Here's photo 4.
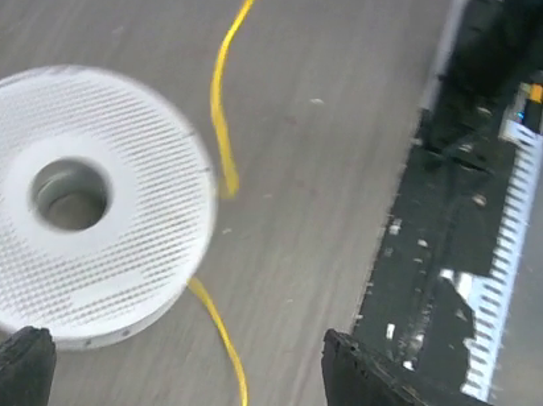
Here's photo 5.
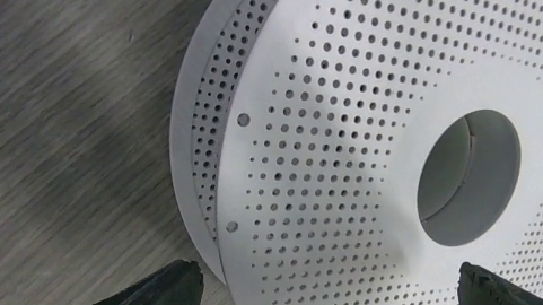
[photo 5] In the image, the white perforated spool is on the right.
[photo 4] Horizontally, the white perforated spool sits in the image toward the left.
